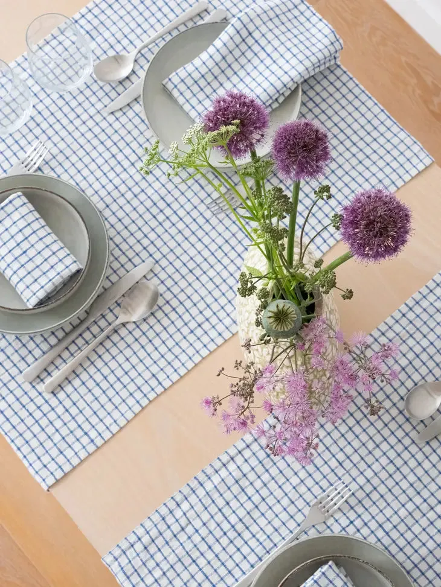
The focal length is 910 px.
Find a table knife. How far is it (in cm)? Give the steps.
Pixel: (90, 317)
Edges: (24, 380), (151, 260)
Size in pixels = √((151 − 24)² + (380 − 260)²) = 175 px
True size ≈ 22.9 cm
Depth = focal length × true size / size in pixels = 910 × 22.9 / 175 = 119.1 cm
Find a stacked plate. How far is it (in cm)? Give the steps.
Pixel: (168, 107)
Edges: (147, 69), (277, 127)
Size in pixels = √((277 − 147)² + (127 − 69)²) = 142 px
True size ≈ 19.0 cm
Depth = focal length × true size / size in pixels = 910 × 19.0 / 142 = 121.8 cm
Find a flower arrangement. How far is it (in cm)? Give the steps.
Pixel: (289, 271)
Edges: (249, 96), (313, 455)
Size in pixels = √((313 − 249)² + (455 − 96)²) = 365 px
True size ≈ 38.2 cm
Depth = focal length × true size / size in pixels = 910 × 38.2 / 365 = 95.2 cm
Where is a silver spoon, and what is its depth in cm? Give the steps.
Pixel: (127, 314)
Edges: (45, 391), (156, 286)
Size in pixels = √((156 − 45)² + (391 − 286)²) = 153 px
True size ≈ 20.0 cm
Depth = focal length × true size / size in pixels = 910 × 20.0 / 153 = 119.0 cm
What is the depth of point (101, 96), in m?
1.253
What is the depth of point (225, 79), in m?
1.195
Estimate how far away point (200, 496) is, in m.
1.152
